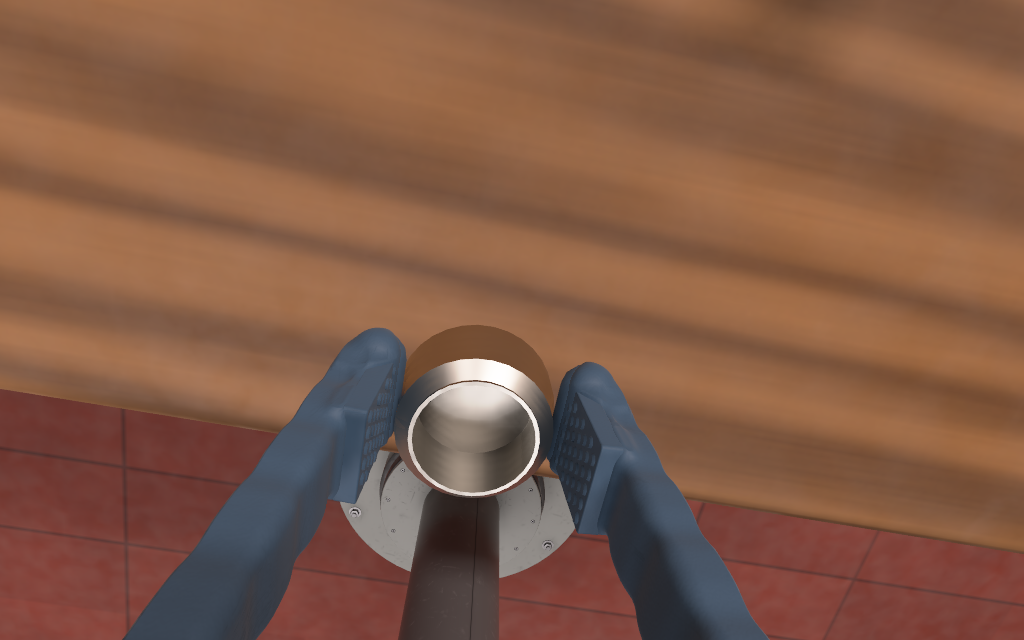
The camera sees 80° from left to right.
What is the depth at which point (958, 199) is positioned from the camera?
27.5cm

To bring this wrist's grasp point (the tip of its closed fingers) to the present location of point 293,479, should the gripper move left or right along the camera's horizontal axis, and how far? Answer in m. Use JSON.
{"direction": "left", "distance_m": 0.030}

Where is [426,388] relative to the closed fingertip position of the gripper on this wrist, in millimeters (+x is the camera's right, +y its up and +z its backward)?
(-13, 5, 13)

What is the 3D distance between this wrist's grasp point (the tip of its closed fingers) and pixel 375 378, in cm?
3.7

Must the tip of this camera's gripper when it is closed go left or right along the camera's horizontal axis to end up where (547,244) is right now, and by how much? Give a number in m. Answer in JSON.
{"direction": "right", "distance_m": 0.026}

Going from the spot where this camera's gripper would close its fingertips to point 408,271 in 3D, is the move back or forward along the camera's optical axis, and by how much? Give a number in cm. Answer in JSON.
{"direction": "forward", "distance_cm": 10.8}

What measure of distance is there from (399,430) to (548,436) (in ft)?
0.136

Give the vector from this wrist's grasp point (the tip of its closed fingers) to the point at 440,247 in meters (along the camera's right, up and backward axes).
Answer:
(-0.023, 0.056, -0.104)

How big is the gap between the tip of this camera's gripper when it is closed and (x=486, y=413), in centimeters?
1.4

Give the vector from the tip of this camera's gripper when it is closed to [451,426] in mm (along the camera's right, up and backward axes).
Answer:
(-9, -10, -14)

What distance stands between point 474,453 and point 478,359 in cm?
4.3

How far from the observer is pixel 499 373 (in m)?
0.162

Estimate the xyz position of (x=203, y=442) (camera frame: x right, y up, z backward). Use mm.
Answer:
(-653, -259, -1285)

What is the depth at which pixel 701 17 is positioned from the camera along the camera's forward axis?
0.247 meters

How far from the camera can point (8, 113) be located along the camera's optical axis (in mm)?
256

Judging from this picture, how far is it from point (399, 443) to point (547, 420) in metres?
0.042

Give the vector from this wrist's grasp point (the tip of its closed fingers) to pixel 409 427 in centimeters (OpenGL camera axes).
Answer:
(-1.8, -0.6, 1.2)

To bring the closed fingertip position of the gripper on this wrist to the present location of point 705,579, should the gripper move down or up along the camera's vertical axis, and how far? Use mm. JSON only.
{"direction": "down", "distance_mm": 22}

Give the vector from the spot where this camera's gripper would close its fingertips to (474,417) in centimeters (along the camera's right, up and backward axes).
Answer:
(-0.2, -0.7, -1.3)

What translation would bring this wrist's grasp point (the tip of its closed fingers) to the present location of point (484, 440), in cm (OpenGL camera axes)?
(0.1, -1.5, -1.6)
